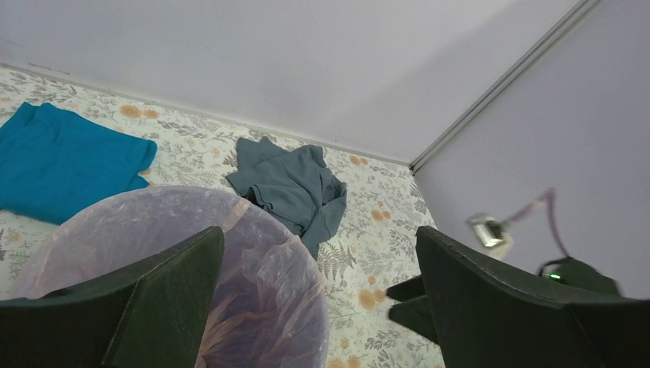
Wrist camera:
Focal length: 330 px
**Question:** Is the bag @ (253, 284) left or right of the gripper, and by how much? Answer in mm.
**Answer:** 80 mm left

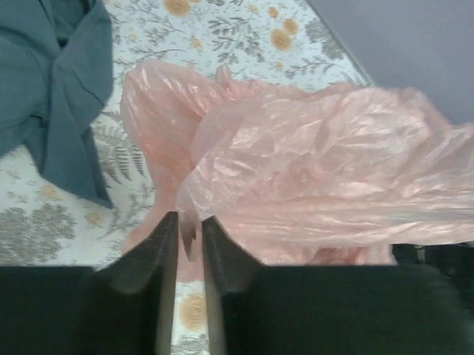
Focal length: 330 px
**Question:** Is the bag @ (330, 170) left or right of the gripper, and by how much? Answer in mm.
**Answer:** 74 mm right

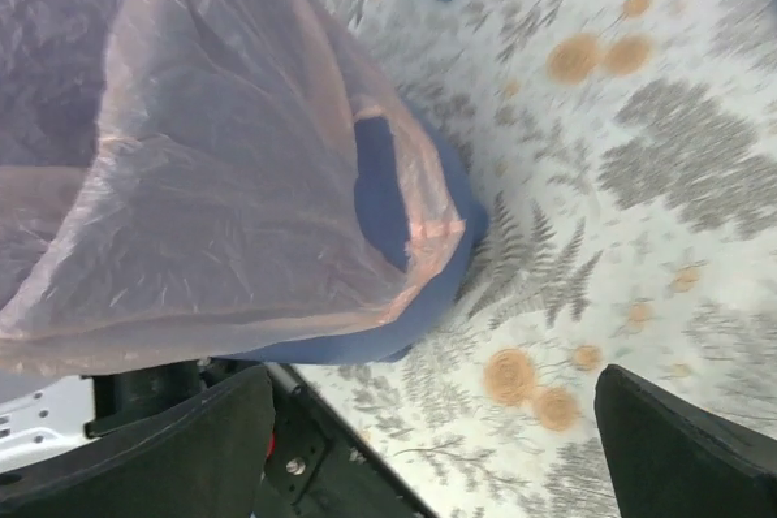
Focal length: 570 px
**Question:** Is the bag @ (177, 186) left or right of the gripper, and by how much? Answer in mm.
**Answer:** 97 mm left

